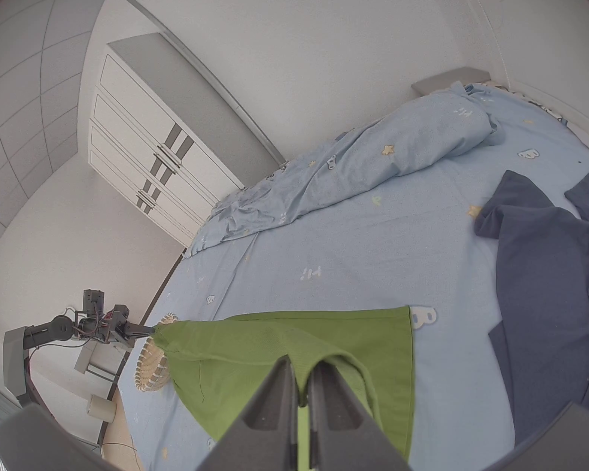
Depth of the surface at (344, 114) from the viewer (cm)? 125.1 cm
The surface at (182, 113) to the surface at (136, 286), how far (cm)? 290.7 cm
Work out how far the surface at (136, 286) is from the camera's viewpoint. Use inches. 102.2 in
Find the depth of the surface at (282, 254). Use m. 0.525 m
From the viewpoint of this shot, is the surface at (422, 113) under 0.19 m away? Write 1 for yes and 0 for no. 0
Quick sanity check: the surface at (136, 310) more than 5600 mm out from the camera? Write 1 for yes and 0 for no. 0
